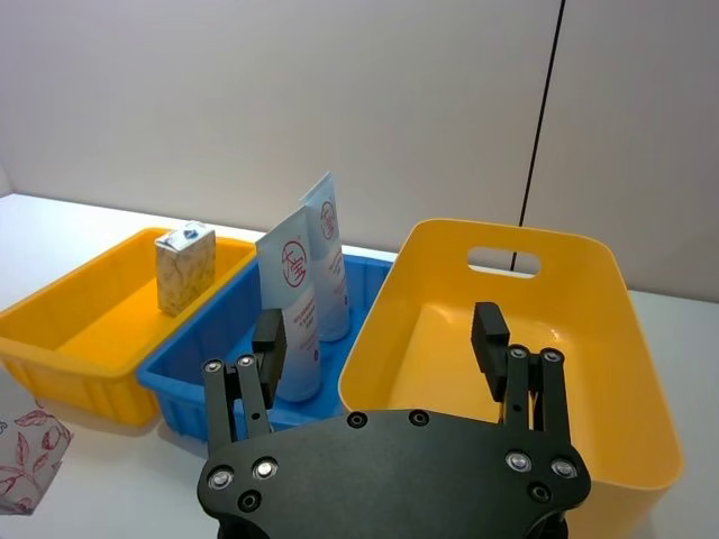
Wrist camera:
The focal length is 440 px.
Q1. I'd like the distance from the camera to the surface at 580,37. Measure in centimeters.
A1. 42.4 centimeters

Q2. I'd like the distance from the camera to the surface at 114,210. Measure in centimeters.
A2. 76.4 centimeters

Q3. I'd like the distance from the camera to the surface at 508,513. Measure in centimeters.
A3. 9.2 centimeters

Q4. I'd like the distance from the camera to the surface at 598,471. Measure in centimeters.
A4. 29.5 centimeters

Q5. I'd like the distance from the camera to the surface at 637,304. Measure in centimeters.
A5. 50.8 centimeters

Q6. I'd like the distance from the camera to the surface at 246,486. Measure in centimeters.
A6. 10.1 centimeters

